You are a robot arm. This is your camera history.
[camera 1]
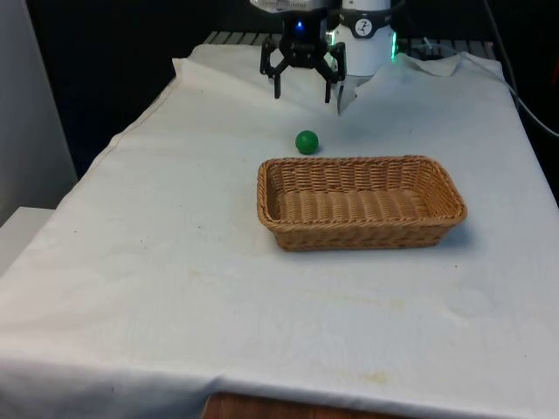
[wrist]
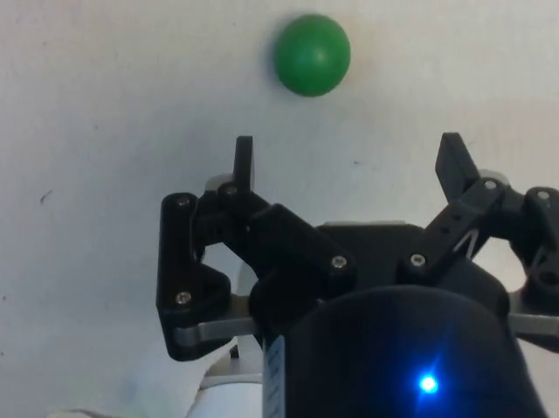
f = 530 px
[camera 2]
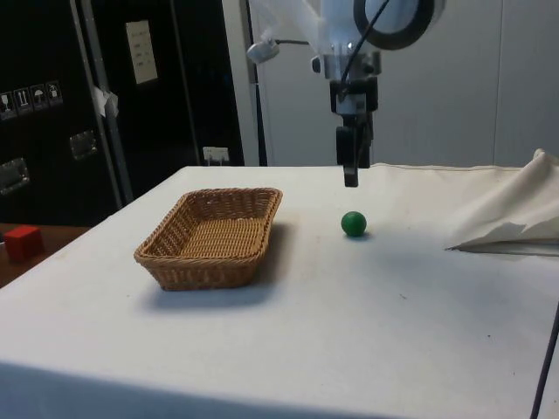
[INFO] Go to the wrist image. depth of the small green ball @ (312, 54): 28 centimetres
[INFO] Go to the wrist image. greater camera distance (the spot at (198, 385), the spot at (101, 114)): The spot at (198, 385)
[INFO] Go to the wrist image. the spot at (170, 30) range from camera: 31 centimetres
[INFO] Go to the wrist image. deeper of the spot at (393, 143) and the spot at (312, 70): The spot at (393, 143)
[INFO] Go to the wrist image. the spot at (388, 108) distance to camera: 35 centimetres
